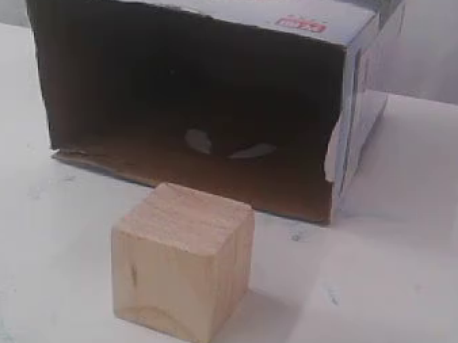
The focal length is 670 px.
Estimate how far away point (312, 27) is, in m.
0.43
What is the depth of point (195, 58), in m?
0.64
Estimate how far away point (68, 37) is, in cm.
50.7
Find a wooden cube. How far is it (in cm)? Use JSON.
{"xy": [183, 246], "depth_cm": 33.7}
